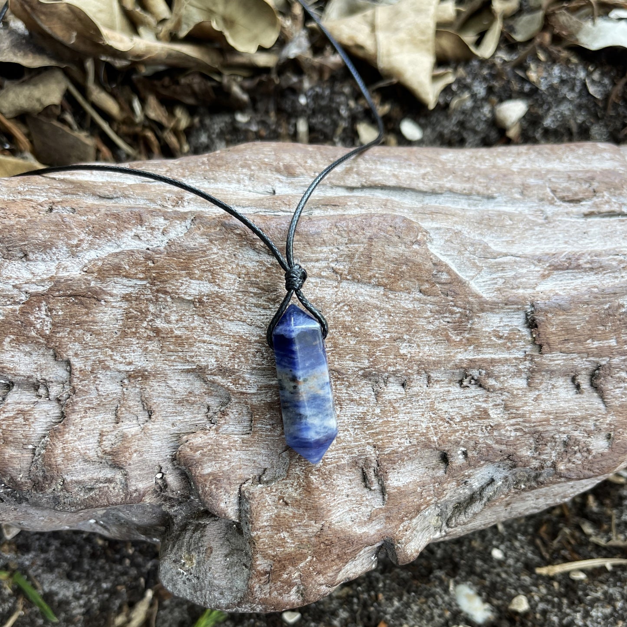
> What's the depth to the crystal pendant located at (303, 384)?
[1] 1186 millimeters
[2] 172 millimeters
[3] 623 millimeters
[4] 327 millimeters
2
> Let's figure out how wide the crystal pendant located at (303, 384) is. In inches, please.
0.4 inches
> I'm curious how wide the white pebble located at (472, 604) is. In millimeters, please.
6 millimeters
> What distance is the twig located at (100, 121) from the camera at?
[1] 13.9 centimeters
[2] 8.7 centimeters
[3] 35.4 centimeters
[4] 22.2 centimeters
4
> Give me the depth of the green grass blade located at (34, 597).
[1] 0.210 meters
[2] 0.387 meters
1
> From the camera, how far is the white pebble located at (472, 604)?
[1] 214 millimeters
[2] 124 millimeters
1
